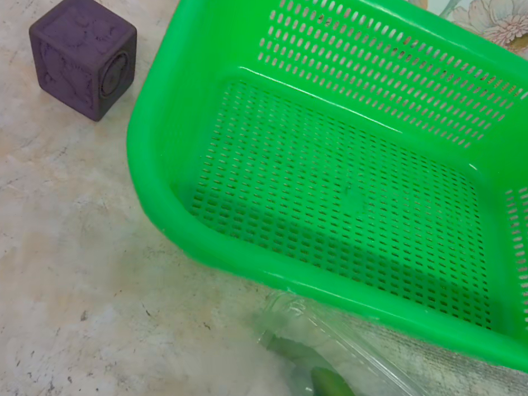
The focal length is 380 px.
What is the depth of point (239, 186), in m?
0.311
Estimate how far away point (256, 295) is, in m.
0.281
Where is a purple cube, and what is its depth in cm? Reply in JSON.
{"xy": [83, 55], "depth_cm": 26.7}
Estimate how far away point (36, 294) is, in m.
0.242
